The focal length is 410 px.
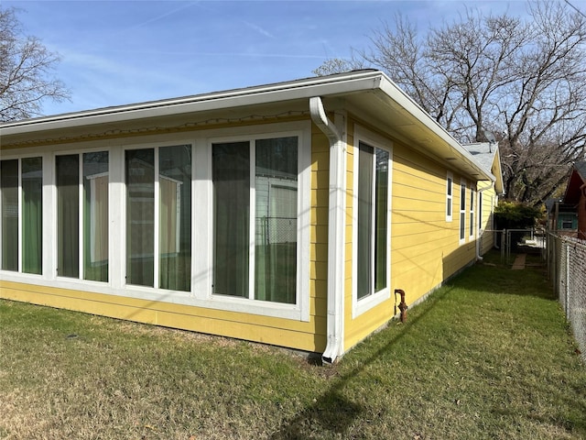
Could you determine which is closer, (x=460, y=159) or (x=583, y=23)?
(x=460, y=159)

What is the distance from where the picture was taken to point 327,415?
9.41ft

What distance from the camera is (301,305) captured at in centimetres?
397

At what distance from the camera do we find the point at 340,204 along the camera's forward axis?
3.77 m

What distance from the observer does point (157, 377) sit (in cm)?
347

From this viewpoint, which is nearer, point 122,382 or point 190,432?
point 190,432

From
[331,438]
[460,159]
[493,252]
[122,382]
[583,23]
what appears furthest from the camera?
[583,23]

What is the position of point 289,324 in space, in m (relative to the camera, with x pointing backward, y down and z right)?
(-4.04, 1.02, -0.03)

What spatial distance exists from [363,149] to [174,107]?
1.99 metres

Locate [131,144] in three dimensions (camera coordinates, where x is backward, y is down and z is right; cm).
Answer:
(-502, -92, -197)

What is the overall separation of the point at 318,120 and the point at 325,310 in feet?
5.66

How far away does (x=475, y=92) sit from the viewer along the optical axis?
24.9m

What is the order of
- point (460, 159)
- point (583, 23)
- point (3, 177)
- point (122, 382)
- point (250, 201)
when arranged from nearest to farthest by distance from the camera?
point (122, 382) → point (250, 201) → point (3, 177) → point (460, 159) → point (583, 23)

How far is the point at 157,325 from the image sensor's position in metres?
4.88

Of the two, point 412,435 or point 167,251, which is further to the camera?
point 167,251

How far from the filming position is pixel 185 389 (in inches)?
128

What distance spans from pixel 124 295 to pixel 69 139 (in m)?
2.27

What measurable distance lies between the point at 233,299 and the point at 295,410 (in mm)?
1617

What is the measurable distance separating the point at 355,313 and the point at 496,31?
82.9ft

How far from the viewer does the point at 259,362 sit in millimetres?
3773

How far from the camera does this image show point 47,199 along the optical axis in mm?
5793

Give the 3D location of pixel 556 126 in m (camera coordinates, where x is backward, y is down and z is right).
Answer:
(-23.73, -5.40, 15.15)

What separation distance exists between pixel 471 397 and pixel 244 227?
100 inches
